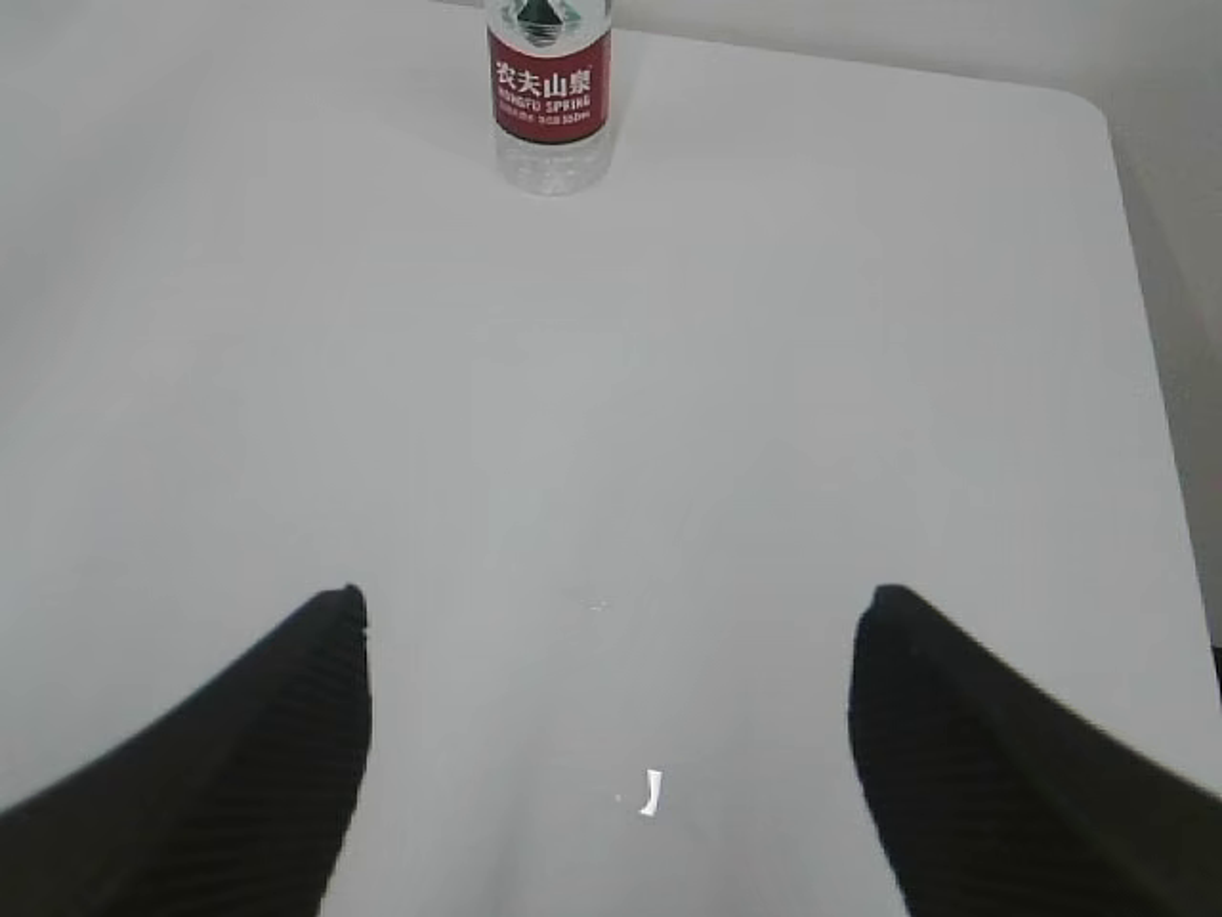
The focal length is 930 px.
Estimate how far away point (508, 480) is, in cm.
40.1
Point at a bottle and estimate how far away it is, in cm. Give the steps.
Location: (548, 46)
Edges: (493, 97), (608, 97)
Span in the image = 608 - 493 = 115 px
Physical span ≈ 5.9 cm
Distance = focal length × physical span / span in the image = 930 × 5.9 / 115 = 47.7 cm
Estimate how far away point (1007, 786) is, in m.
0.08
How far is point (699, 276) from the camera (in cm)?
48.2
